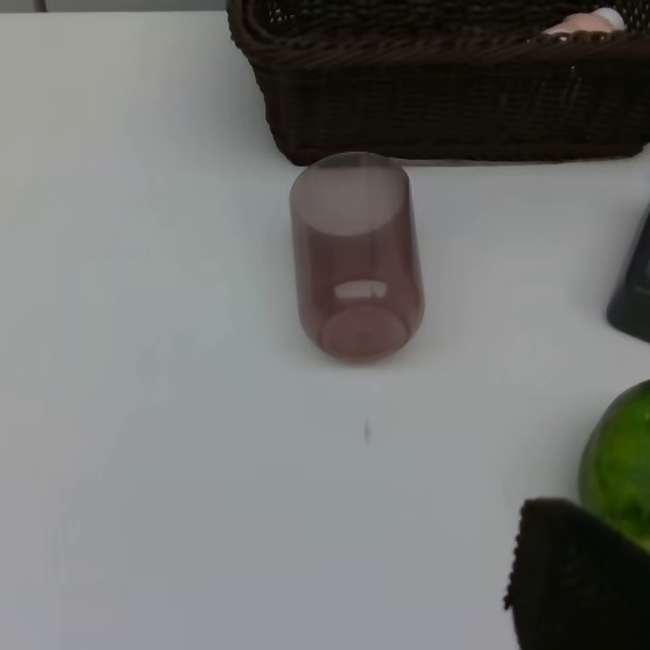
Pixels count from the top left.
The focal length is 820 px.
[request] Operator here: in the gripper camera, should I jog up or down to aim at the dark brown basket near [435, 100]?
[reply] up
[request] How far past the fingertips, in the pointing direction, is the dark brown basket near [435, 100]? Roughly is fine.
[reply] 37 centimeters
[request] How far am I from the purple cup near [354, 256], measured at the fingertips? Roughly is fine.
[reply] 29 centimeters
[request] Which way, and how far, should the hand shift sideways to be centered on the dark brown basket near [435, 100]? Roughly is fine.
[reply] right 12 centimeters
